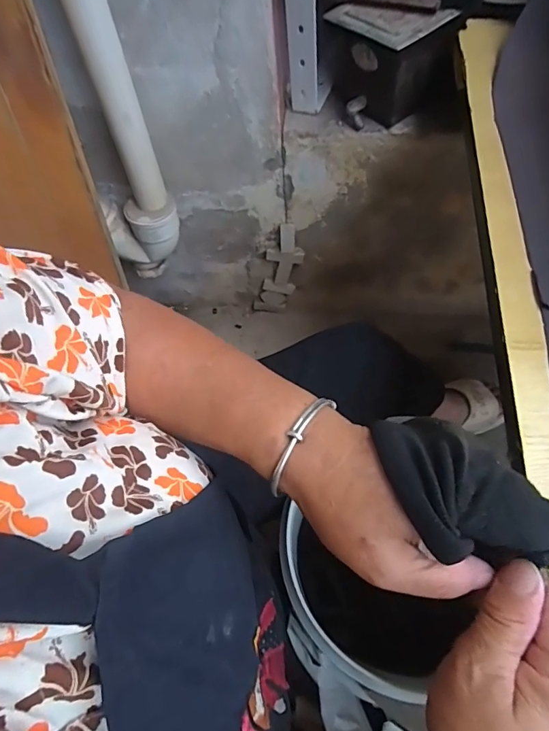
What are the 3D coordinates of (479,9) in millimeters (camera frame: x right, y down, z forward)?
(249, -430, 565)

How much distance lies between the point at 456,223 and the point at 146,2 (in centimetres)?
51.9

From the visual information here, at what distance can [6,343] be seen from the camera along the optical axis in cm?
19.3

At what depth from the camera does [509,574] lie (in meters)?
0.20

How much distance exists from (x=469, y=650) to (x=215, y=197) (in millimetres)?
726

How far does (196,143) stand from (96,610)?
26.32 inches

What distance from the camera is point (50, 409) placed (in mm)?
205

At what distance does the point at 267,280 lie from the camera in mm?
931

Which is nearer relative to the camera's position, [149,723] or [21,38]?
[149,723]

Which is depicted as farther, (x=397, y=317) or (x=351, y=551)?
(x=397, y=317)

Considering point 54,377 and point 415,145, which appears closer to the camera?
point 54,377

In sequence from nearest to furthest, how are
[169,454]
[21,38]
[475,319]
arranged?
[169,454], [21,38], [475,319]

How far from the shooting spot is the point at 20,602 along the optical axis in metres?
0.15

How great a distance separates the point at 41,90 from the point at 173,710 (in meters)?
0.61

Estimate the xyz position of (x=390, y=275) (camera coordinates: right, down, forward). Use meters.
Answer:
(0.225, -0.171, 0.884)

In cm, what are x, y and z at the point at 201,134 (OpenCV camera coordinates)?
(-10.5, -33.4, 67.6)

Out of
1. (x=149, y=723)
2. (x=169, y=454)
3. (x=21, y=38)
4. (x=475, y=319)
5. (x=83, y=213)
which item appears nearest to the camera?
(x=149, y=723)

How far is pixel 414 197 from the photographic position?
0.71 m

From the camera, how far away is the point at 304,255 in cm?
86.3

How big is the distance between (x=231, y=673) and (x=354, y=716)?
0.47 m

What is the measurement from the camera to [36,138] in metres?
0.57

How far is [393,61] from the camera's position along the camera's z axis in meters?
0.57

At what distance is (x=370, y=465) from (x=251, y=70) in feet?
1.89
